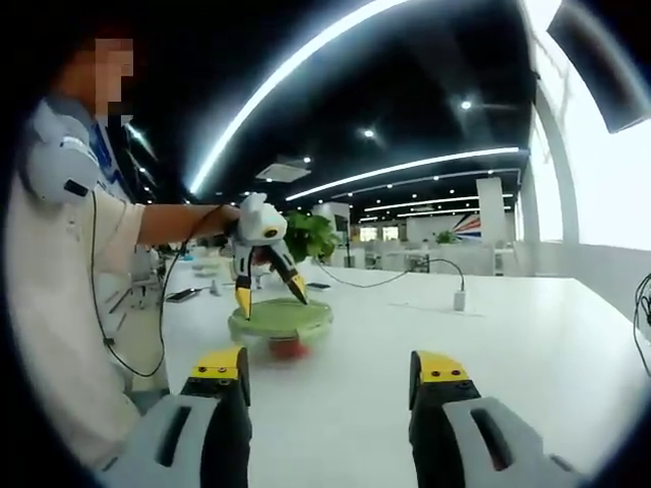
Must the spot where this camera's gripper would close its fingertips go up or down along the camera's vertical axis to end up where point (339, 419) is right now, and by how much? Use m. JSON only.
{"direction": "down", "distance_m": 0.119}

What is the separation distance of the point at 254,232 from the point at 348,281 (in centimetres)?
74.3

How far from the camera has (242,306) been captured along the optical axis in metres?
0.303

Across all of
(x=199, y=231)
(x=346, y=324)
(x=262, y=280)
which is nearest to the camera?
(x=199, y=231)

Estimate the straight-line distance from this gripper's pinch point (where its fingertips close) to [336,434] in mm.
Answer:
122

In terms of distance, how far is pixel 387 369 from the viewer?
0.884 ft

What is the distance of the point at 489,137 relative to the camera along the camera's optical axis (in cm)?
262.8

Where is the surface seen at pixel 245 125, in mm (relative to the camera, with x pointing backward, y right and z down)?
(-2747, -1454, -1968)

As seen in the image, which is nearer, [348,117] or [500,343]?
[500,343]

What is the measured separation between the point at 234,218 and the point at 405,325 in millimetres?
420

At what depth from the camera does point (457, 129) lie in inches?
105.18

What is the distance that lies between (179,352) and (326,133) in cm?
358.7

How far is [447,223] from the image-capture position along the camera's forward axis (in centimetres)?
479.8

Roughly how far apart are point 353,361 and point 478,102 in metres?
3.300

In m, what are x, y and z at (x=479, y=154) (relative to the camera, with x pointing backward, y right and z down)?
(-3.059, 2.607, -1.785)

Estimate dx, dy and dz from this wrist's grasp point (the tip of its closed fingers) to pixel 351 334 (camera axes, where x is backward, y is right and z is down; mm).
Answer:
(-278, 15, 112)

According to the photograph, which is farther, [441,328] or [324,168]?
[324,168]

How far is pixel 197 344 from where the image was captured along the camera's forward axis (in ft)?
1.050

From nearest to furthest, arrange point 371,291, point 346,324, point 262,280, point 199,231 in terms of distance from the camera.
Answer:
point 199,231 < point 346,324 < point 371,291 < point 262,280

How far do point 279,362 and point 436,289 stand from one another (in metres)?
0.664

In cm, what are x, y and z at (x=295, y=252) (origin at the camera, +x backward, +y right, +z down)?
(-81.0, -16.2, 0.8)

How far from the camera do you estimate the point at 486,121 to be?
2255 mm

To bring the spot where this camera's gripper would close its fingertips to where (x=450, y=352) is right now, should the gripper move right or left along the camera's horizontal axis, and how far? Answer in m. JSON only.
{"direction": "right", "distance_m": 0.172}

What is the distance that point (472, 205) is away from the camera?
4.597 meters

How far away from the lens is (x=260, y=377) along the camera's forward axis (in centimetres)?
24.7

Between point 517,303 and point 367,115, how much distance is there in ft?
10.090

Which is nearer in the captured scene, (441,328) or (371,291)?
(441,328)
